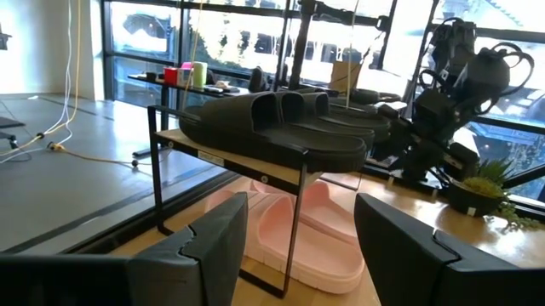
Query: Estimate the camera's range to the point at column 416, row 274.
Options: 107 mm | 64 mm
Result: 64 mm
Query: Find the real distance, not the image one, between the point at column 270, row 246 and the point at column 262, row 42.
Options: 9479 mm | 3009 mm | 5341 mm
Result: 3009 mm
Query: How far is the point at column 218, row 48 from me, looking through this camera?
Options: 13803 mm | 28671 mm | 3199 mm | 6646 mm
Result: 3199 mm
Query: Is the point at column 262, row 42 in excess of 1000 mm from the lens?
Options: Yes | No
Result: Yes
